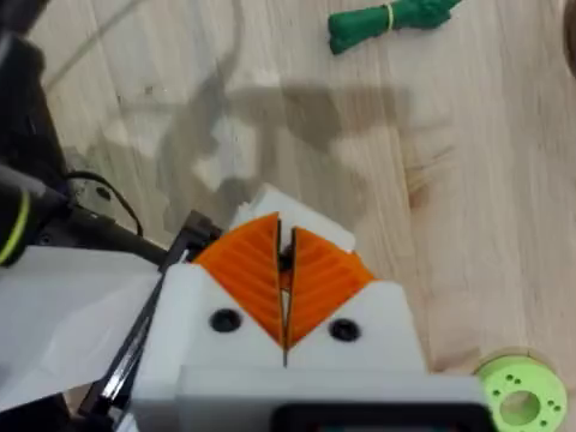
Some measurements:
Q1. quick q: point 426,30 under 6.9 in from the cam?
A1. no

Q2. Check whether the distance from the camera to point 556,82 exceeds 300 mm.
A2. yes

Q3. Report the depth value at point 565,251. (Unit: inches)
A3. about 16.0 in

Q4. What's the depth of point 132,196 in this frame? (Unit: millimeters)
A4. about 385 mm

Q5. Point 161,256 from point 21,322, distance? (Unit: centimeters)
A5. about 8.4 cm

